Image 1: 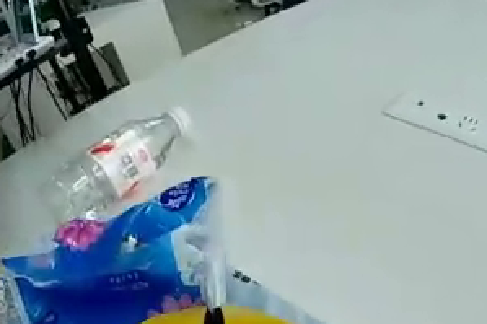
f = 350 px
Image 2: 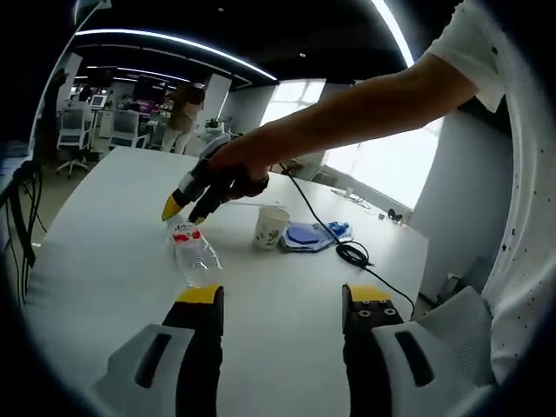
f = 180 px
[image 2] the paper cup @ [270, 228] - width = 0.056 meters
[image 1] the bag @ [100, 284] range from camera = 0.136 meters
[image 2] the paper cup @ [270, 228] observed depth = 0.368 meters
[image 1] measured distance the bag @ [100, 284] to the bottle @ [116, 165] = 0.190 meters
